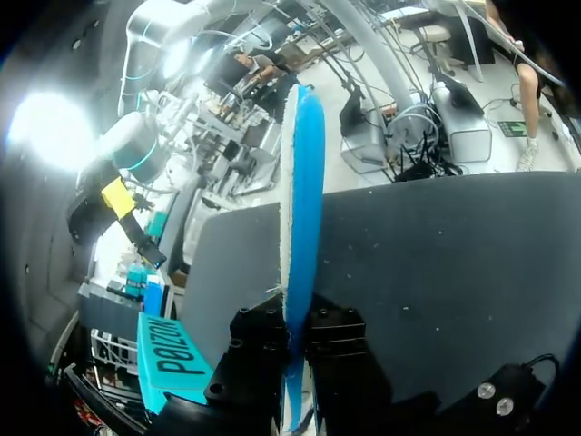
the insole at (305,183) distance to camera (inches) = 2.6
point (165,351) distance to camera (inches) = 11.5
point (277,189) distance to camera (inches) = 70.3
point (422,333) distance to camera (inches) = 4.8
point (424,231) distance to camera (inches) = 6.2
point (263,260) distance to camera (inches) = 12.4
